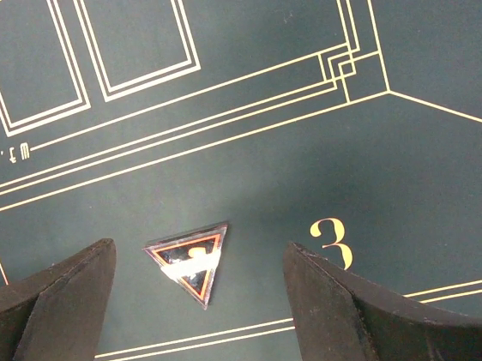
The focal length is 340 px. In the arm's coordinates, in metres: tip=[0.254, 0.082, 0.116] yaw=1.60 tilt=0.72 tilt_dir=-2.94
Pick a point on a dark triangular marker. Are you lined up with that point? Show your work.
Dark triangular marker: pixel (187, 257)
Where the gripper would land, going straight down: (224, 205)
Offset right in the picture: about -0.028 m
Offset up in the picture: about -0.041 m
Picture right, in the arm's axes = (cos(yaw), sin(yaw)) = (cos(1.60), sin(1.60)) = (-0.029, 1.000)
Picture up, in the arm's axes = (-sin(yaw), cos(yaw)) = (-1.000, -0.029)
Move = offset right * picture right + offset up * picture up = -0.028 * (-0.029, 1.000) + (-0.041) * (-1.000, -0.029) = (0.042, -0.027) m
New position = tip + move = (0.254, 0.082) + (0.042, -0.027) = (0.296, 0.055) m
Distance to move = sqrt(0.042^2 + (-0.027)^2) = 0.050 m
Lined up (within 0.02 m)? 0.050 >= 0.02, so no
